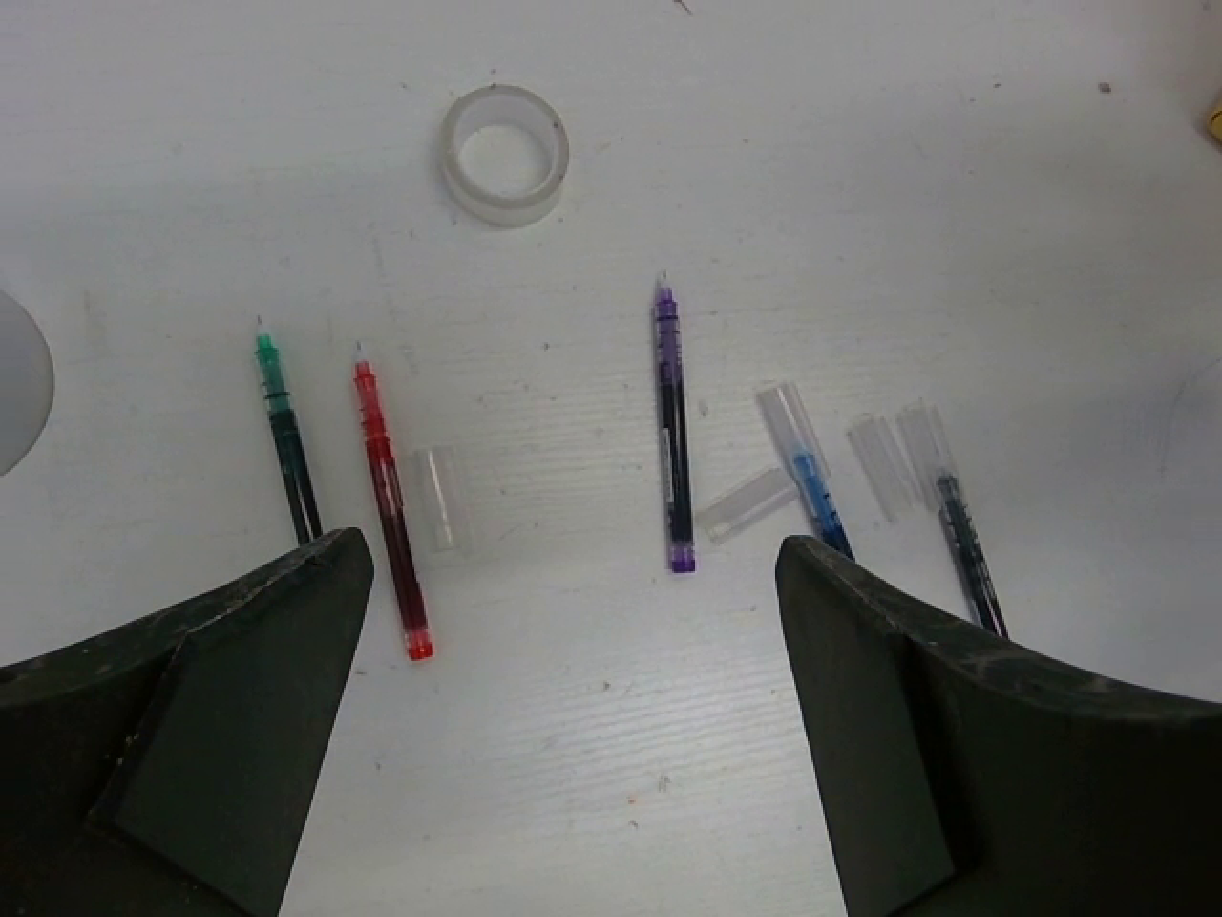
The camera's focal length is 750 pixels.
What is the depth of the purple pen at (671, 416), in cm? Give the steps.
Real size ~ 12.2 cm
Opposite edges: (662, 276), (683, 571)
Size in the image = sqrt((683 - 662)**2 + (571 - 276)**2) = 296 px
Distance = focal length * real size / size in the image = 750 * 12.2 / 296 = 30.9 cm
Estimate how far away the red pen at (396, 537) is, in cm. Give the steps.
Real size ~ 12.3 cm
Opposite edges: (357, 344), (421, 657)
Size in the image = sqrt((421 - 357)**2 + (657 - 344)**2) = 319 px
Distance = focal length * real size / size in the image = 750 * 12.3 / 319 = 28.9 cm
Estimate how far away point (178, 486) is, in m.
0.281
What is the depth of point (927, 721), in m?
0.083
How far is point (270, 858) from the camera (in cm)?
10.9
